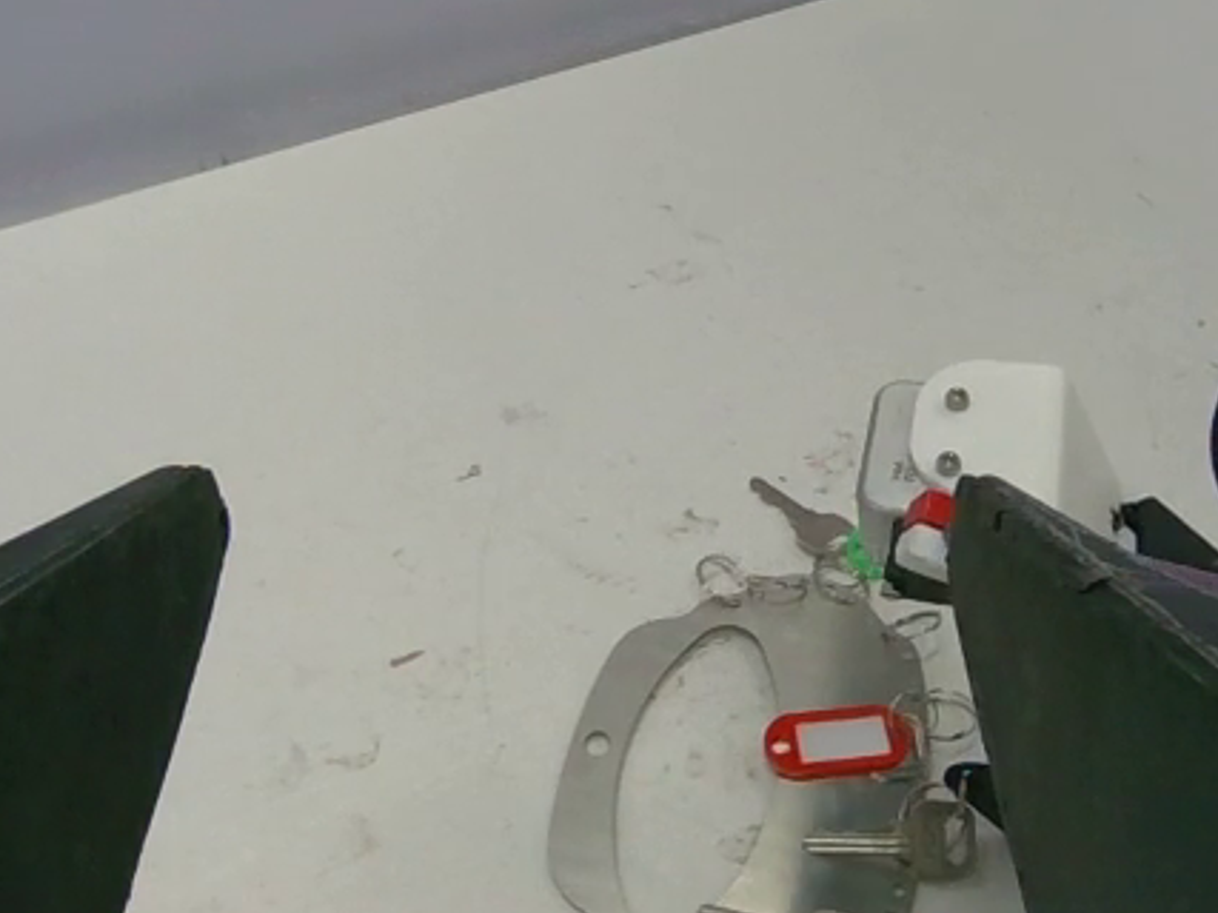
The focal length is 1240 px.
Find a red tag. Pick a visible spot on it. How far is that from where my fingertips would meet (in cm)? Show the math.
Where the fingertips would meet: at (580, 495), depth: about 14.9 cm
Red tag: at (845, 740), depth: about 42.1 cm
Ahead = object depth - fingertip depth = 42.1 - 14.9 = 27.2 cm
Right of the fingertips: about 8.1 cm
Down from the fingertips: about 11.5 cm
Distance = sqrt(ahead^2 + right^2 + down^2) = sqrt(27.2^2 + 8.1^2 + 11.5^2) = 30.6 cm
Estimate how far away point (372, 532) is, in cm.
49.9
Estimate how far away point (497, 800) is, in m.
0.41
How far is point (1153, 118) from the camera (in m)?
0.72
